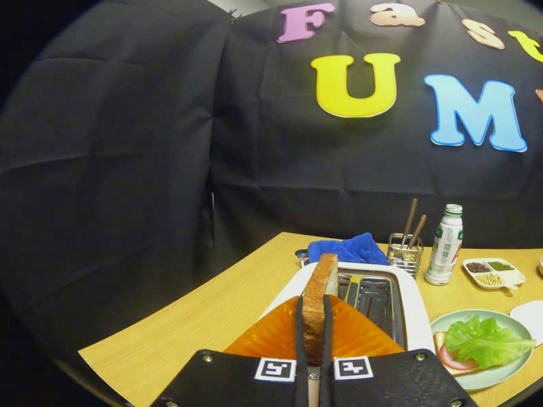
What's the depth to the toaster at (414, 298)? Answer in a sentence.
The toaster at (414, 298) sits about 0.143 meters away.

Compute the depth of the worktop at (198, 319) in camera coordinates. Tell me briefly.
0.347 meters.

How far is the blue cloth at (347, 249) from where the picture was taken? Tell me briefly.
Around 0.480 meters.

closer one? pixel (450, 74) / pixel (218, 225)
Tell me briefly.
Pixel (450, 74).

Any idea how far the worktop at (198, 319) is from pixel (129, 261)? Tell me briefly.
Straight line: 0.522 meters.

